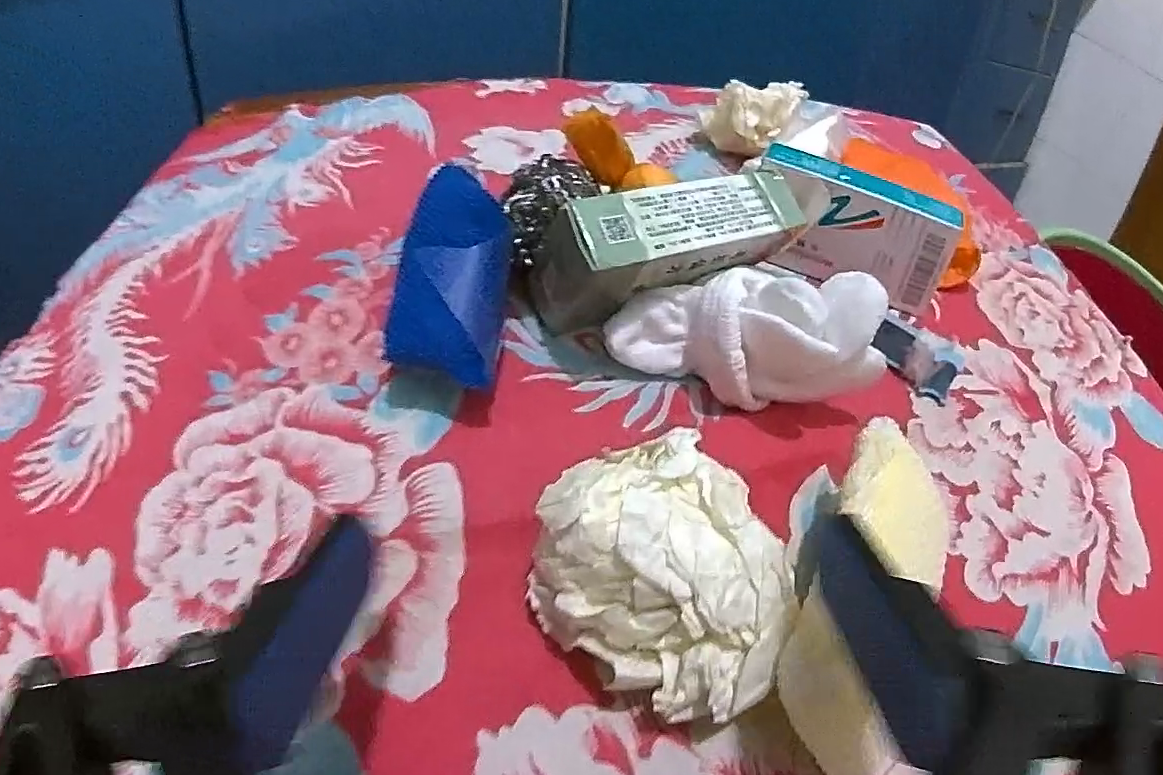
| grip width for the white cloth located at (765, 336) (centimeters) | 4.5 |
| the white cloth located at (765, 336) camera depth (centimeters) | 17.9 |
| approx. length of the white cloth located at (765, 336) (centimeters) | 8.4 |
